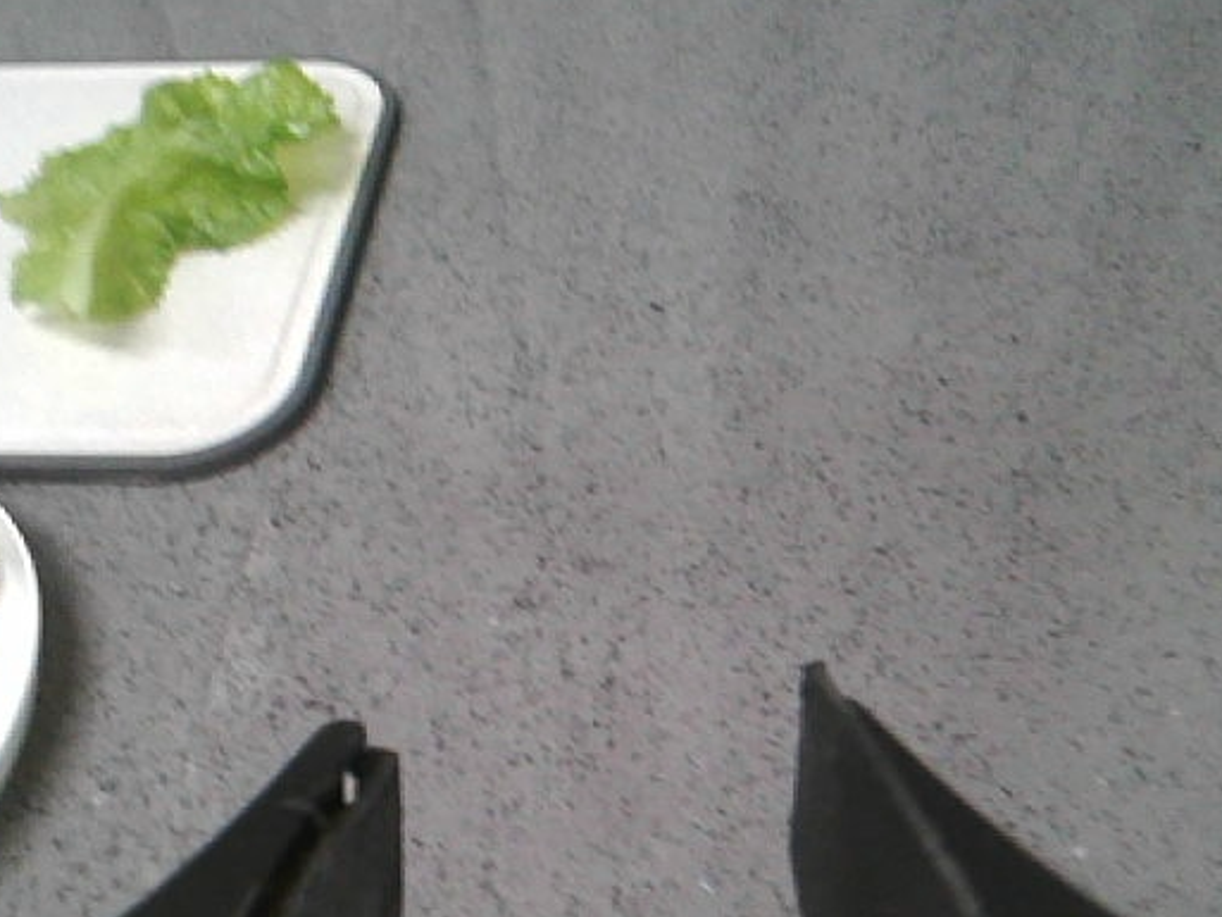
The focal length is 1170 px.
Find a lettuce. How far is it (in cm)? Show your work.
Location: (189, 177)
Edge pixels: (13, 285), (319, 88)
Apparent size = √((319 − 13)² + (285 − 88)²) = 364 px
Physical size ≈ 13.6 cm
Distance = focal length × physical size / apparent size = 1170 × 13.6 / 364 = 43.7 cm
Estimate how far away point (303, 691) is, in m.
0.315
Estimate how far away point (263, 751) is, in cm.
30.4
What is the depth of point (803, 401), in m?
0.374
